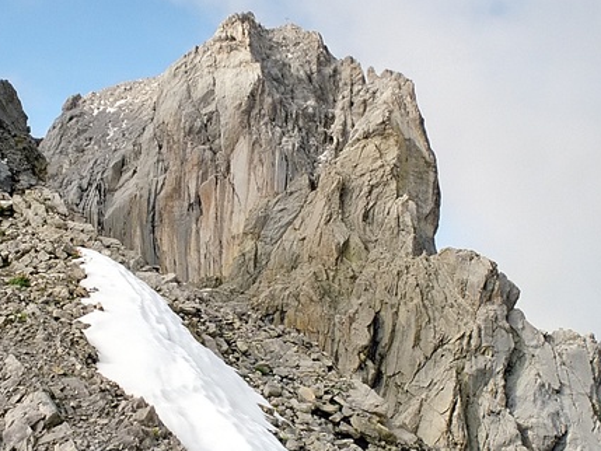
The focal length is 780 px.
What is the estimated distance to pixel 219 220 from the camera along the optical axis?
69.8 metres

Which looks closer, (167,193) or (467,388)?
(467,388)

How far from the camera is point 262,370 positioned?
20551mm

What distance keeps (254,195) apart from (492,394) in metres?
26.2

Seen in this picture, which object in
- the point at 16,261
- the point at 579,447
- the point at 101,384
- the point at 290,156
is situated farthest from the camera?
the point at 290,156

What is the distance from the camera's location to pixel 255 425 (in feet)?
50.5

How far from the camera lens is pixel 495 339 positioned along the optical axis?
59686 mm

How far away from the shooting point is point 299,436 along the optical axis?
54.4 feet

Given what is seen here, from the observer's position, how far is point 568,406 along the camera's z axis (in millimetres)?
58858

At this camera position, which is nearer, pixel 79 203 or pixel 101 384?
pixel 101 384

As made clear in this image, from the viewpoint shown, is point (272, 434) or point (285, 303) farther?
point (285, 303)

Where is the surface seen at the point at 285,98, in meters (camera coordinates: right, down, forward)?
(-1.48, -11.96, 73.98)

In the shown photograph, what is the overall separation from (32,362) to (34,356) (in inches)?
11.3

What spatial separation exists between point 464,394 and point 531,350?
712cm

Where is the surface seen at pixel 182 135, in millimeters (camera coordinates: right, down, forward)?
(-10995, -8433, 72682)

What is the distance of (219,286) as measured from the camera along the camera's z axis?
65793mm

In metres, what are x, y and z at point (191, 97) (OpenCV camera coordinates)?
(-10.45, -12.24, 74.48)

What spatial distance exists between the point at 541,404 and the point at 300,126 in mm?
32270

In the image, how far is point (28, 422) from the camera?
1233 centimetres

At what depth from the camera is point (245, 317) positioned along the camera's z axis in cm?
2532

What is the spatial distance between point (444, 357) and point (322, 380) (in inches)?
1547

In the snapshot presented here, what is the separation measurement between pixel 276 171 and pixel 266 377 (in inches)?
1966

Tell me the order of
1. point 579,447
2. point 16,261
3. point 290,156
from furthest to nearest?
point 290,156, point 579,447, point 16,261
